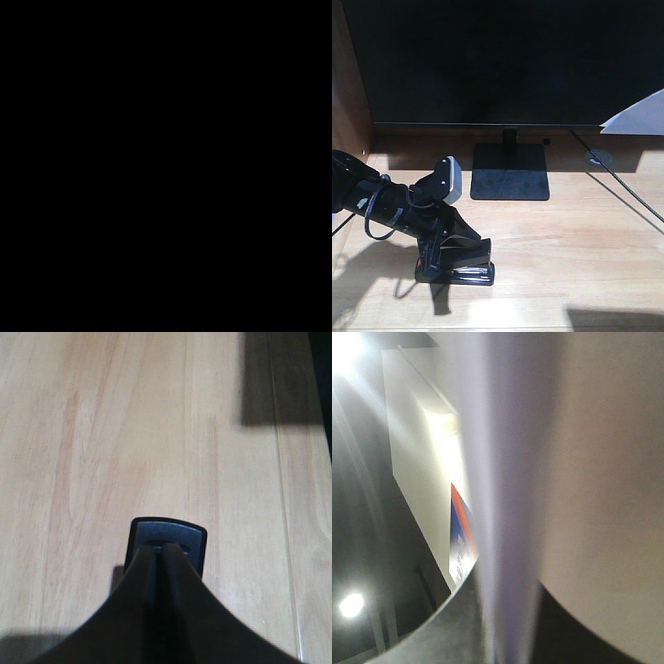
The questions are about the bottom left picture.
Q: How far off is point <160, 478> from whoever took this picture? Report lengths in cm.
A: Roughly 25 cm from the viewpoint.
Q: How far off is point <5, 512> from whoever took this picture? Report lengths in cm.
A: Roughly 23 cm from the viewpoint.
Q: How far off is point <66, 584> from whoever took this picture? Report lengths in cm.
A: Roughly 21 cm from the viewpoint.
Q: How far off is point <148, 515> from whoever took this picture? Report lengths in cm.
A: Roughly 23 cm from the viewpoint.
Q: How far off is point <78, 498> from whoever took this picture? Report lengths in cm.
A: Roughly 24 cm from the viewpoint.
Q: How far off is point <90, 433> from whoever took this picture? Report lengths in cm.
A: Roughly 26 cm from the viewpoint.
